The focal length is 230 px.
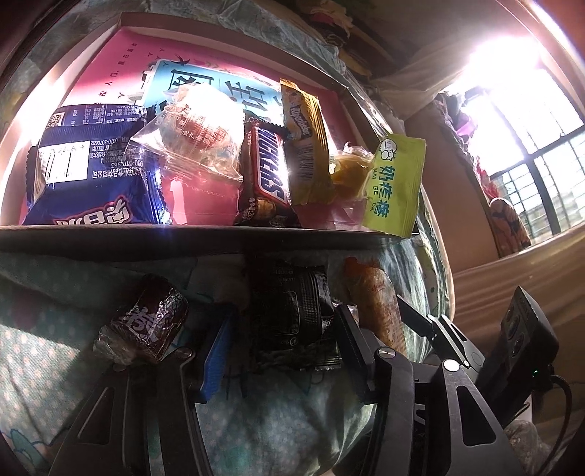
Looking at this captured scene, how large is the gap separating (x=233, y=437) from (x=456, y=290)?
1.526m

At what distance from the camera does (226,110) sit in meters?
0.093

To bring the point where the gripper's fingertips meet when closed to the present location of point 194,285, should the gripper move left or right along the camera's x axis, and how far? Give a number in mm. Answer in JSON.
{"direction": "left", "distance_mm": 41}

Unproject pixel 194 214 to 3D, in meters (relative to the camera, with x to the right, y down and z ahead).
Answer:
(-0.045, -0.018, 0.102)

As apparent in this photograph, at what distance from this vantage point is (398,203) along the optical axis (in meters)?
0.140

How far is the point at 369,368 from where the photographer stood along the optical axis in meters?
0.069

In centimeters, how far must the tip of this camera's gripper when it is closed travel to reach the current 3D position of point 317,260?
3.6

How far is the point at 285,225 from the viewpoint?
0.376ft

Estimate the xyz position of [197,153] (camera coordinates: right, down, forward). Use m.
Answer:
(-0.038, -0.040, 0.082)

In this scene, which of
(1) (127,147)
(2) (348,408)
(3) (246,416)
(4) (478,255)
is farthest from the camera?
(4) (478,255)

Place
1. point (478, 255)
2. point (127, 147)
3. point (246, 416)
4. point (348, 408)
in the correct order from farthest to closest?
point (478, 255) → point (348, 408) → point (246, 416) → point (127, 147)

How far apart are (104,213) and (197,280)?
51 millimetres

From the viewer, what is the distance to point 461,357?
0.461ft

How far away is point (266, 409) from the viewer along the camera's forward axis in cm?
9.6

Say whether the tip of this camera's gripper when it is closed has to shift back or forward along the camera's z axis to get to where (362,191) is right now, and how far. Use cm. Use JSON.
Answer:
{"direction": "forward", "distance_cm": 2.2}

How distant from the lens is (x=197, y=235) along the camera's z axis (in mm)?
74

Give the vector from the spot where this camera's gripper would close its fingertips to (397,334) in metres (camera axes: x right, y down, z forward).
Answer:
(0.084, 0.029, 0.020)

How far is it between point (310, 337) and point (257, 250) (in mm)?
50

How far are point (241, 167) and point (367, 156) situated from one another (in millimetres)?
127

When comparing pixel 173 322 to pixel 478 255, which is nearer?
pixel 173 322

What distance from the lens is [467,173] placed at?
1.118 metres

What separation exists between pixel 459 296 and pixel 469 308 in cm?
11.2

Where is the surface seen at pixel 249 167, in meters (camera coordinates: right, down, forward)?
(-0.020, -0.043, 0.110)

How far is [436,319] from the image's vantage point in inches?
7.21

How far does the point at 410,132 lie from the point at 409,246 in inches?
66.34

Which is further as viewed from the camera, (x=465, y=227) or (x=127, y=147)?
(x=465, y=227)

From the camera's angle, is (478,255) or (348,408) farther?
(478,255)
